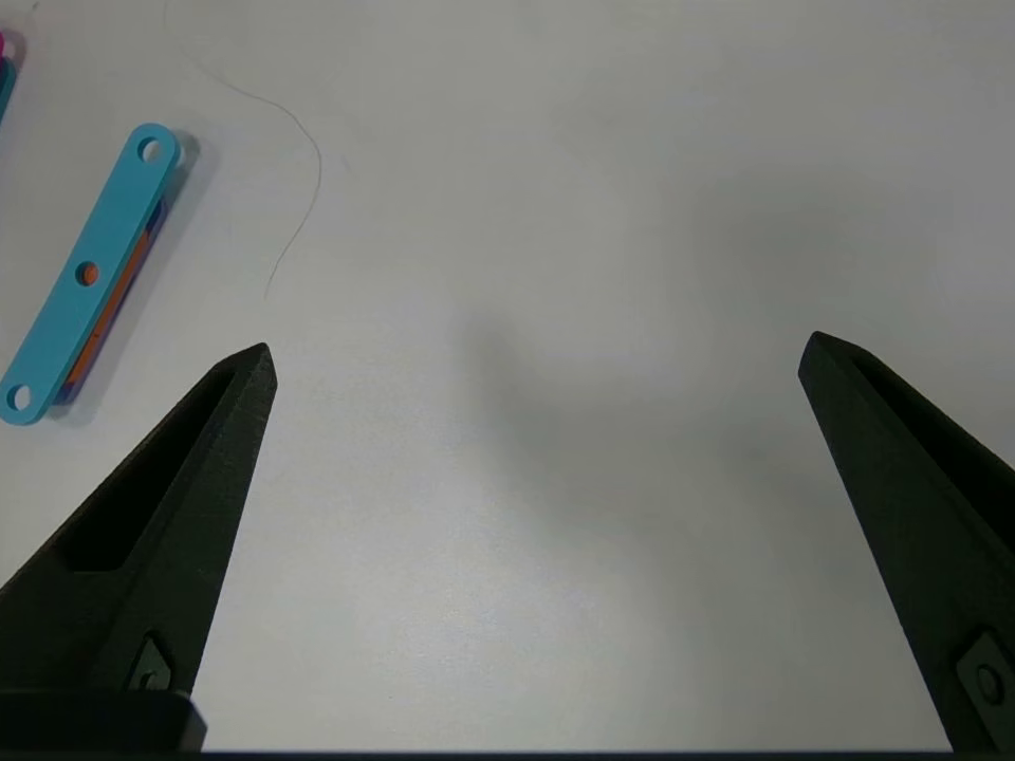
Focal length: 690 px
Roughly how long would you say the slanted blue strip at (134,188) is? Report lengths in centimetres.
I'd put the slanted blue strip at (134,188) at 11.7 centimeters.
what depth is the slanted blue strip at (134,188) at
Report lengths in centimetres.
About 24.5 centimeters.
